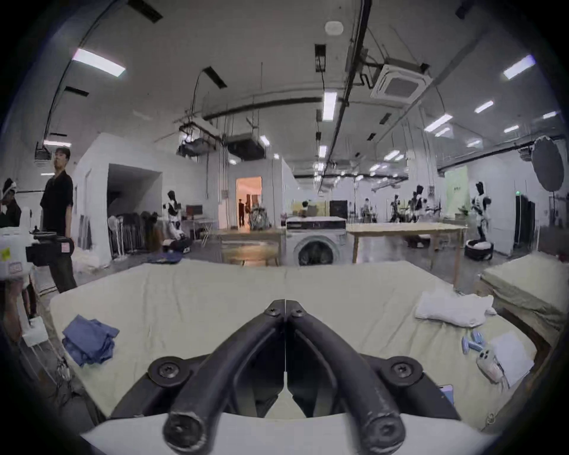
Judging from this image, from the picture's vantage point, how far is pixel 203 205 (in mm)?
6353

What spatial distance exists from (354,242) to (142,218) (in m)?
5.549

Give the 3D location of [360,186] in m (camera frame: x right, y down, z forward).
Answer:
(3.753, -2.039, 7.637)

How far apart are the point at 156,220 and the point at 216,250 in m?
2.068

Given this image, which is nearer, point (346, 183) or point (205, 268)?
point (205, 268)

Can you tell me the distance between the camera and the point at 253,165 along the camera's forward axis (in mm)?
6786

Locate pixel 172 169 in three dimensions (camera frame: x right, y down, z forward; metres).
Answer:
(-3.833, -1.988, 4.758)

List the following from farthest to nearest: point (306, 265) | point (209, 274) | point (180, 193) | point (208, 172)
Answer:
point (208, 172), point (180, 193), point (306, 265), point (209, 274)

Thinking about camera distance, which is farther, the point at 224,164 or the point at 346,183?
the point at 346,183

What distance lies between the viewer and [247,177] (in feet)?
22.528

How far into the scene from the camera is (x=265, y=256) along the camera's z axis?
1.957 metres

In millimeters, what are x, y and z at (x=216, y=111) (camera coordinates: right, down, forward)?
(-2714, -4671, 5359)

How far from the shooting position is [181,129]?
13.481 feet

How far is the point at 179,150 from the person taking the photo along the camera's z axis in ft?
17.333

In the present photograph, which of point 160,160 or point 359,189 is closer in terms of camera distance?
point 160,160

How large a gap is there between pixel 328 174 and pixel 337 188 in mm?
834

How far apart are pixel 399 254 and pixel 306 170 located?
6436mm

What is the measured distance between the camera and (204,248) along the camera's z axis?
14.543 ft

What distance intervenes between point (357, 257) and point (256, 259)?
110.9cm

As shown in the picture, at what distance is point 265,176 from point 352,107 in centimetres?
487.6

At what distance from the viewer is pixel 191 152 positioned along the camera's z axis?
5.495 metres

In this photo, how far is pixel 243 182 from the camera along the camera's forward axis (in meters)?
6.975

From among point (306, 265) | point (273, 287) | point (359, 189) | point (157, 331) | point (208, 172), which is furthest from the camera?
point (359, 189)
